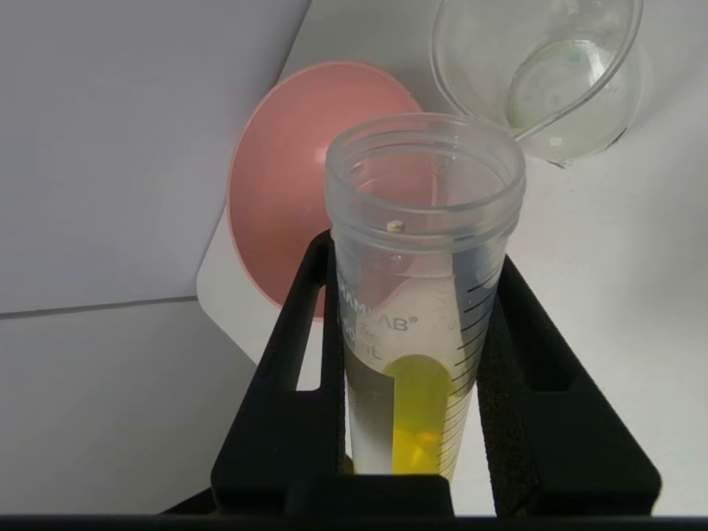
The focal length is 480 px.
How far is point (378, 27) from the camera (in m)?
0.340
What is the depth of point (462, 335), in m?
0.095
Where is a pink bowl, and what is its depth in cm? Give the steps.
Location: (341, 93)
Opposite edges: (237, 252), (369, 65)
Apparent size = √((369 − 237)² + (252 − 65)²) = 229 px
Real size ≈ 14.1 cm
Depth = focal length × real size ÷ apparent size = 480 × 14.1 ÷ 229 = 29.6 cm
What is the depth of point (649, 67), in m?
0.259
